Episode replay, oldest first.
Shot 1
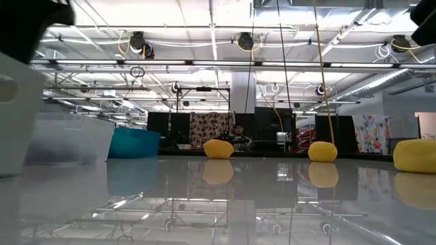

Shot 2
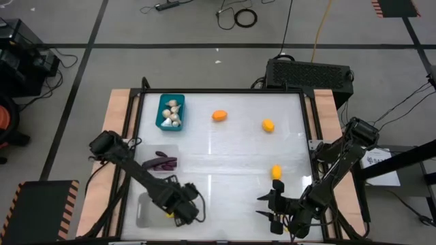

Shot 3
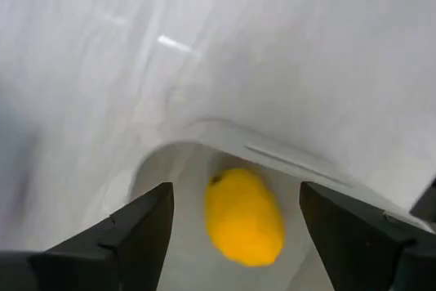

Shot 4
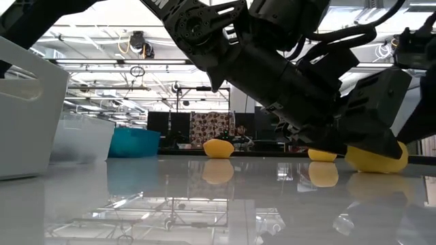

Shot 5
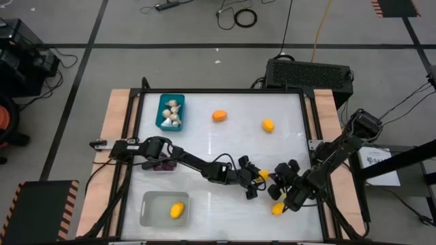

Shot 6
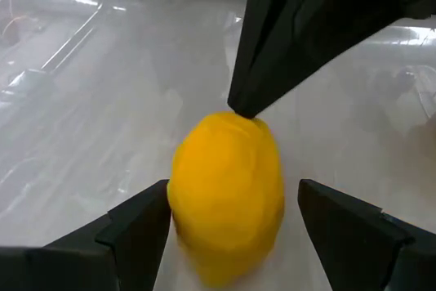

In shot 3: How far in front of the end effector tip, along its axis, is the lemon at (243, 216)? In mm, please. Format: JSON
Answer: {"answer_mm": 35}
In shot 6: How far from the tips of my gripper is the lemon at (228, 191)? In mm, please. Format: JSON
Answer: {"answer_mm": 27}
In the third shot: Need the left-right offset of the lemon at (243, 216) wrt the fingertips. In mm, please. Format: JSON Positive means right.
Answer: {"right_mm": 9}
